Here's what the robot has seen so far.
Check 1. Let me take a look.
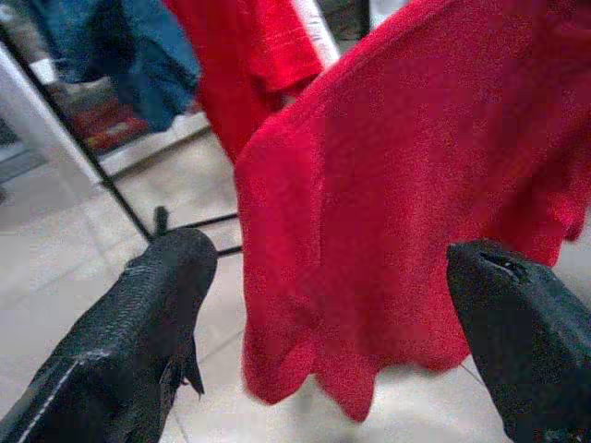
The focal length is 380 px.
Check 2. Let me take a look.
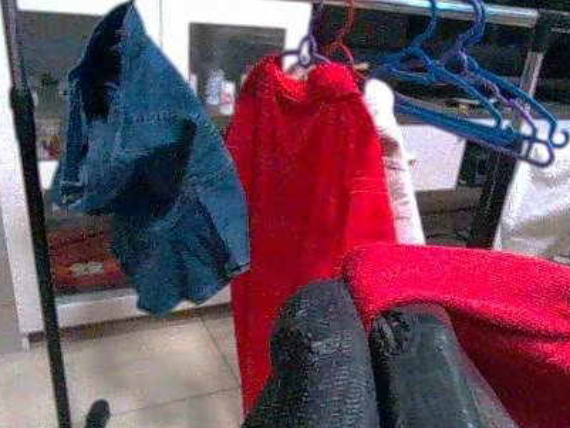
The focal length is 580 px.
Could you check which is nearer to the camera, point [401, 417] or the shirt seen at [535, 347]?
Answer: Point [401, 417].
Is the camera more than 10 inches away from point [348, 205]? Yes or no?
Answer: Yes.
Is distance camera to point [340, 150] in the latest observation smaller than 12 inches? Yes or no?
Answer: No.
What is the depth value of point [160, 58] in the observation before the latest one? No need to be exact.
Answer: 25 inches.
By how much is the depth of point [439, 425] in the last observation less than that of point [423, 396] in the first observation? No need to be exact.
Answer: 28 inches.
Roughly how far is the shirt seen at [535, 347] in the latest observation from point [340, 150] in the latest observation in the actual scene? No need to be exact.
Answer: 24 inches.
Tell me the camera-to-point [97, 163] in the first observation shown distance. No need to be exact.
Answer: 35 inches.
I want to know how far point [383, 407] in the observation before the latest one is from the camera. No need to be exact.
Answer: 30 inches.
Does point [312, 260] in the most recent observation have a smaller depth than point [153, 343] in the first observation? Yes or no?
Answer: No.
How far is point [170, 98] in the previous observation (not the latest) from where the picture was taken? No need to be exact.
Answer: 27 inches.
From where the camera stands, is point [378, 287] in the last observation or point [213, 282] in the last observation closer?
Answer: Point [378, 287] in the last observation.
